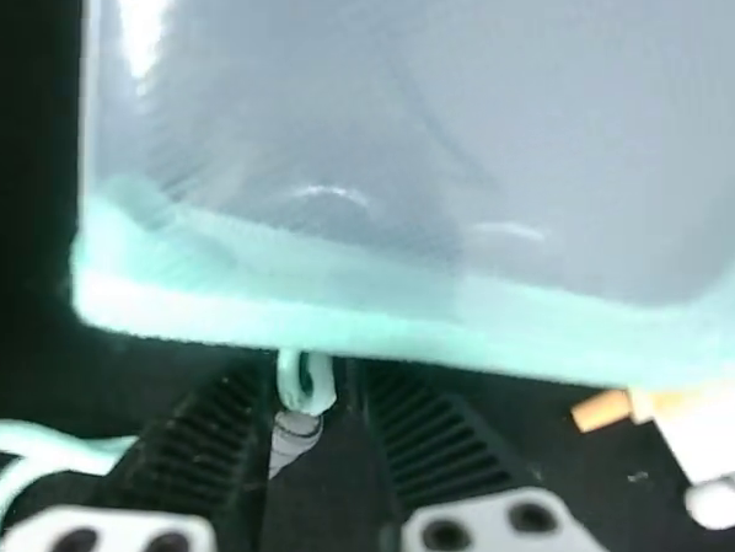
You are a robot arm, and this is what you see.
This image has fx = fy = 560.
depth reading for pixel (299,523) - 15.1 cm
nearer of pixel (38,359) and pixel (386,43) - Pixel (386,43)
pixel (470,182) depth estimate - 10.0 cm
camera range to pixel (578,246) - 10.7 cm
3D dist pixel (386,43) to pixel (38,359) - 10.2 cm
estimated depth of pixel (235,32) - 8.8 cm
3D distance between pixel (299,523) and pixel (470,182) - 10.4 cm
